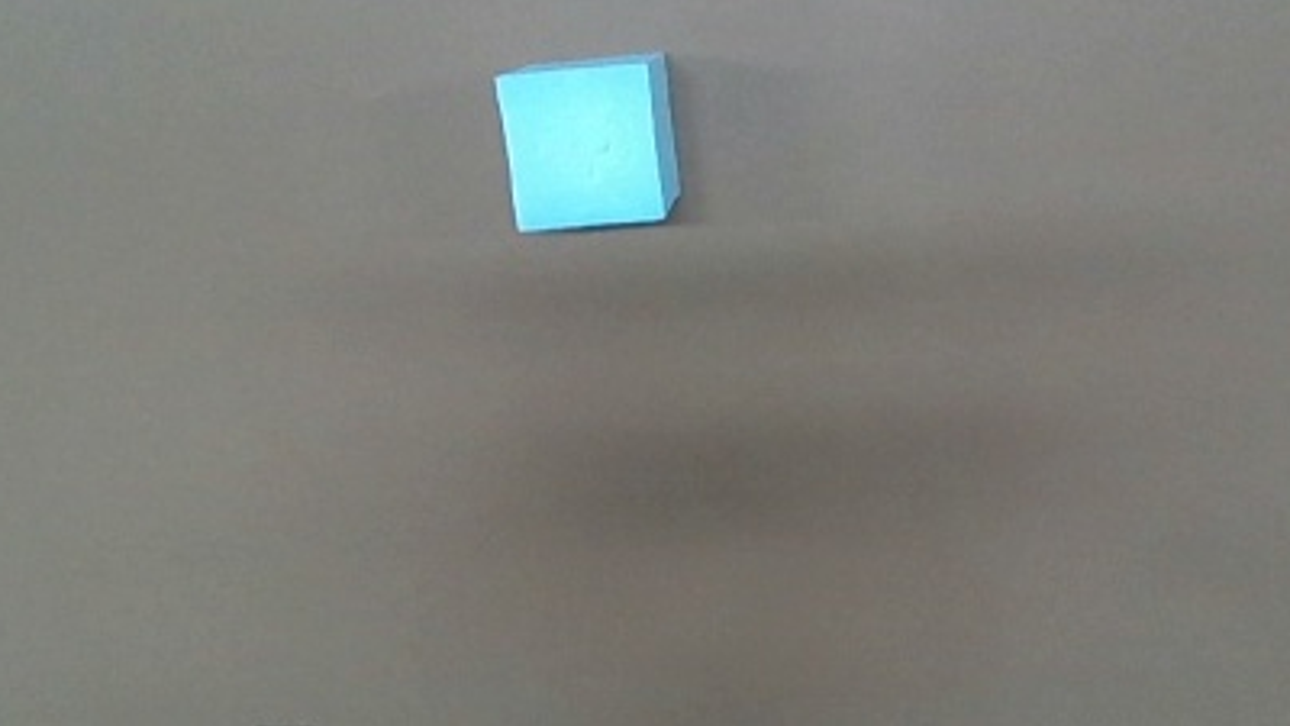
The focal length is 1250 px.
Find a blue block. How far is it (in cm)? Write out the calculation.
Pixel: (588, 121)
Edge pixels: (507, 154), (671, 135)
Span in the image = √((671 − 507)² + (154 − 135)²) = 165 px
Physical span ≈ 6.4 cm
Distance from the camera = focal length × physical span ÷ span in the image = 1250 × 6.4 ÷ 165 = 48.5 cm
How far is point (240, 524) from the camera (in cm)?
59.9
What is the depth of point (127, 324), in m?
0.573
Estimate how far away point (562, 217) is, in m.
0.493
